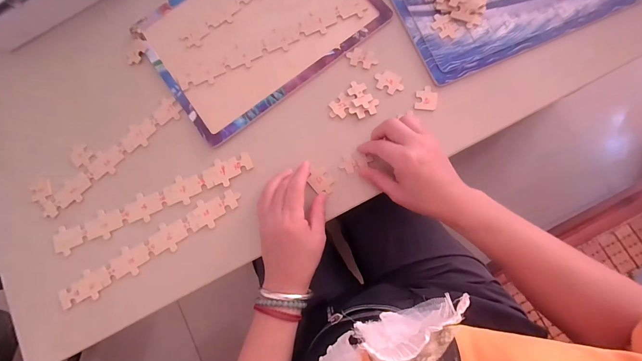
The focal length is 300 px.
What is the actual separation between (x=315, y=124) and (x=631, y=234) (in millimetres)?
555

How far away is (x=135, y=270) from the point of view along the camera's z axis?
0.377 meters

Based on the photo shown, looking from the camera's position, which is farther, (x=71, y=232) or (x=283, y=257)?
(x=71, y=232)

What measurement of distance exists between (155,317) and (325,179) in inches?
43.33

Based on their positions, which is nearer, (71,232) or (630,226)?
(71,232)

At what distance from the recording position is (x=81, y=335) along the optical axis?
0.371 metres

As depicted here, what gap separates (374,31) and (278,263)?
1.037 ft

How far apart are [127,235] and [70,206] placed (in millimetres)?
93

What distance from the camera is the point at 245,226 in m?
0.377

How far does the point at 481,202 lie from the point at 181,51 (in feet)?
1.374

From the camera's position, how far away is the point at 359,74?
1.290 feet

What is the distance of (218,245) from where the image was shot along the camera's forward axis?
1.238 feet

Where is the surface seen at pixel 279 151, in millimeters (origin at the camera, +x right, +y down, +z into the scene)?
(-52, -36, 383)

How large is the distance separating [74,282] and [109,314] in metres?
0.063

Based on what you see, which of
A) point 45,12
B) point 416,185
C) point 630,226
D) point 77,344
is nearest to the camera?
point 416,185

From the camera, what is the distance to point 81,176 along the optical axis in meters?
0.405

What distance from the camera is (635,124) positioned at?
853 mm

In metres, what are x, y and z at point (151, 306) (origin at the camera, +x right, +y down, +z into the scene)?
(-0.207, 0.154, 0.371)

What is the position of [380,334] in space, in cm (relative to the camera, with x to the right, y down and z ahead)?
(4.6, 11.8, 23.3)

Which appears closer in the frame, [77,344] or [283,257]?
[283,257]

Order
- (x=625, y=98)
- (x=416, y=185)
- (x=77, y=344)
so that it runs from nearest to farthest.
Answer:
(x=416, y=185) < (x=77, y=344) < (x=625, y=98)

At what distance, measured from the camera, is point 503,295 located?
37.7 centimetres

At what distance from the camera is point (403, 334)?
0.749ft
